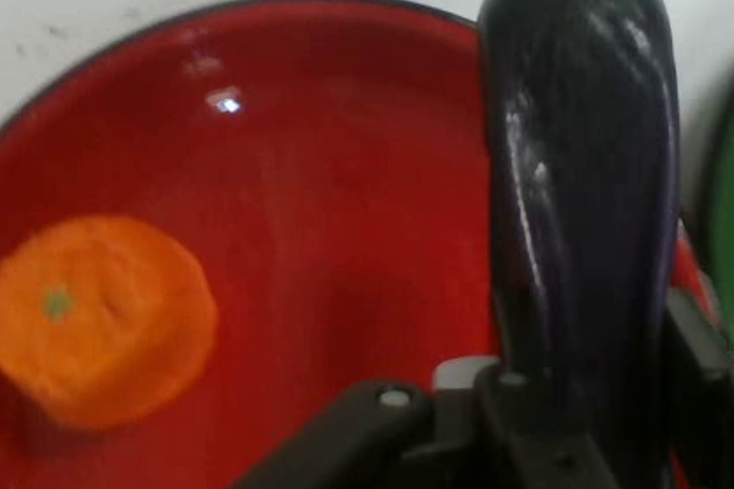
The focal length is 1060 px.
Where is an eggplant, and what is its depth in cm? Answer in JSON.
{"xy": [577, 189], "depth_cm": 16.5}
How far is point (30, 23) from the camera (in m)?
0.353
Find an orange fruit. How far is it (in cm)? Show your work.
Location: (96, 316)
Endpoints: (25, 242), (177, 394)
Size in pixels = √((177 - 25)² + (394 - 242)²) = 215 px
True size ≈ 6.3 cm
Depth = focal length × true size / size in pixels = 1060 × 6.3 / 215 = 31.1 cm
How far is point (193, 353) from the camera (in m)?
0.321
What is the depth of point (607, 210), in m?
0.165
